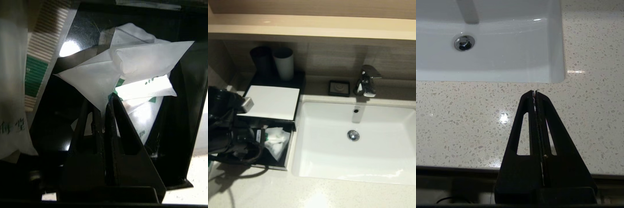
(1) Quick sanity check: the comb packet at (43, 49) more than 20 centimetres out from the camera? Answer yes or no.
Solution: No
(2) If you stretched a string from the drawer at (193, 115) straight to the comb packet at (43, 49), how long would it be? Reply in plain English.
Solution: The distance from the drawer at (193, 115) to the comb packet at (43, 49) is 12.8 centimetres.
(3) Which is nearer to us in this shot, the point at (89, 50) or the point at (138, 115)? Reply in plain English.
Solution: The nearer to the camera, of the point at (89, 50) and the point at (138, 115), is the point at (89, 50).
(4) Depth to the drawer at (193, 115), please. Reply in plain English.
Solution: The range from the camera to the drawer at (193, 115) is 15.8 centimetres.
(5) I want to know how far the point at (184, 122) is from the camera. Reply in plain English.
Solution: The camera sees the point at (184, 122) at a depth of 16.6 centimetres.
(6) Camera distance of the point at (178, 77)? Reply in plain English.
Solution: The camera depth at the point at (178, 77) is 16.9 centimetres.
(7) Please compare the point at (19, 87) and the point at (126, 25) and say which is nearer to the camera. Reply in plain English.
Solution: Between the point at (19, 87) and the point at (126, 25), the one that comes first in depth is the point at (19, 87).
